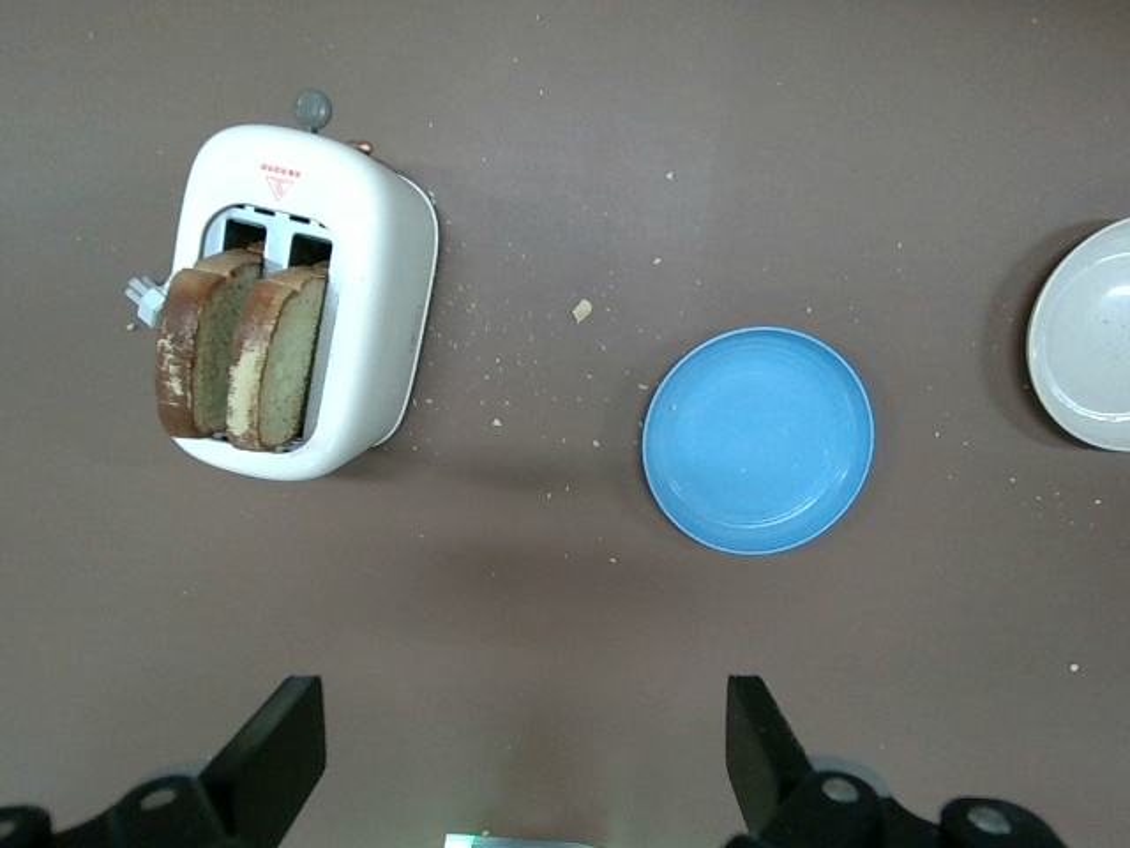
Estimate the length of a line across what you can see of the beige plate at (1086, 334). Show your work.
Real size ≈ 16.3 cm
Edge pixels: (1077, 244), (1077, 439)
Size in pixels = 439 - 244 = 195 px
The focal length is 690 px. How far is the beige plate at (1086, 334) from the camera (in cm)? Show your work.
Distance from the camera = focal length × real size / size in pixels = 690 × 16.3 / 195 = 57.7 cm
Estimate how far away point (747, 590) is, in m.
0.632
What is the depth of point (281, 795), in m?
0.129
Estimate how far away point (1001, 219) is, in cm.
57.1
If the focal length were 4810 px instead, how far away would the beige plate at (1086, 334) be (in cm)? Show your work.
Distance from the camera = focal length × real size / size in pixels = 4810 × 16.3 / 195 = 402.1 cm
